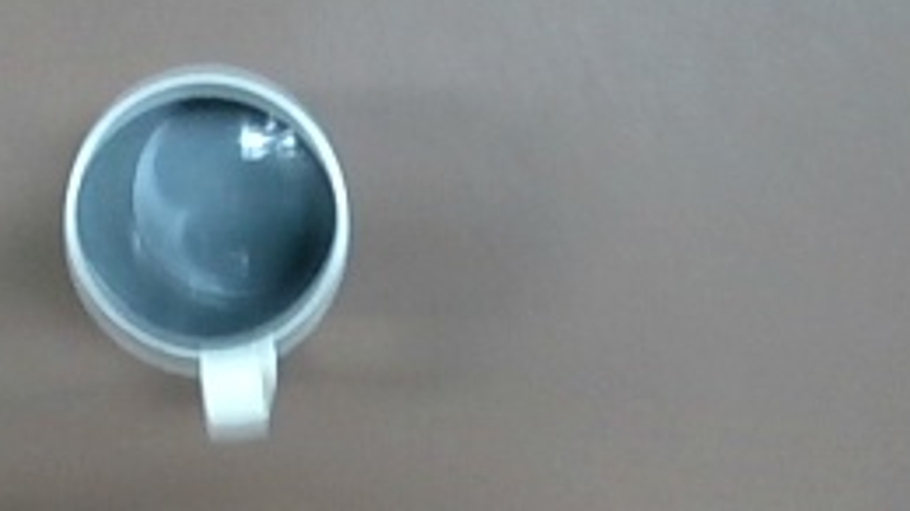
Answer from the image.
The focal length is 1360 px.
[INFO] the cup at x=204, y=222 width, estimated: 9 centimetres
